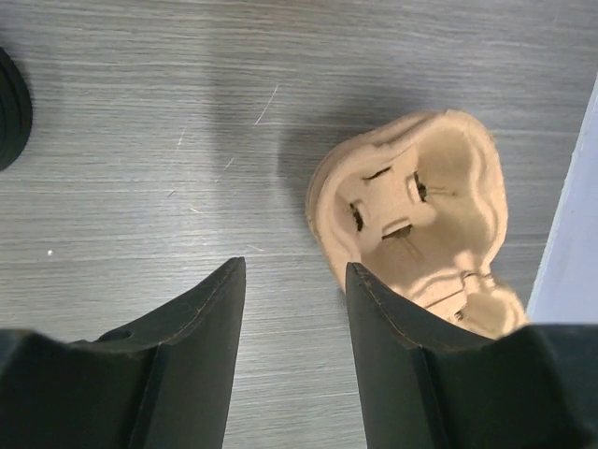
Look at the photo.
- camera distance: the spot at pixel column 404, row 79 less than the spot at pixel column 213, row 298? Reply YES or NO.
- NO
- Depth order question: does the spot at pixel column 157, row 137 come after the spot at pixel column 530, row 108 going away from the camera? Reply YES or NO.
- NO
- how far is the spot at pixel column 213, row 298 from the spot at pixel column 157, row 137 in real life
Answer in millimeters.
- approximately 157 millimetres
- How far are the spot at pixel column 1, row 258 and the spot at pixel column 133, row 301 from each other (millimeters)?
- approximately 83 millimetres
